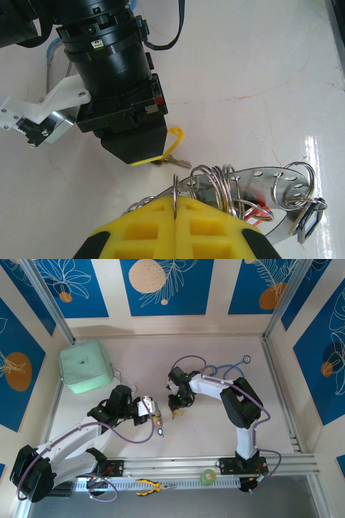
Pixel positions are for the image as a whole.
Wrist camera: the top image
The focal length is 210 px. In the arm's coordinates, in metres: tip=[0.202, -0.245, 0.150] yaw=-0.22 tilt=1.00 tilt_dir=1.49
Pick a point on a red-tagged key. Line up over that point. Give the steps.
Red-tagged key: pixel (260, 214)
Spot straight below the gripper: (205, 234)
Offset right in the image: about 0.040 m
Offset up in the image: about 0.002 m
Image right, in the arm's axes = (cos(yaw), sin(yaw)) = (cos(-0.22), sin(-0.22)) = (0.976, -0.218)
Image up, in the arm's axes = (-sin(yaw), cos(yaw)) = (0.218, 0.976)
Move = offset right * image right + offset up * image up = 0.040 * (0.976, -0.218) + 0.002 * (0.218, 0.976) = (0.039, -0.007) m
New position = tip + move = (0.202, -0.245) + (0.039, -0.007) = (0.241, -0.252) m
Distance to move = sqrt(0.039^2 + (-0.007)^2) = 0.040 m
Already lined up (within 0.02 m)? 0.040 >= 0.02, so no
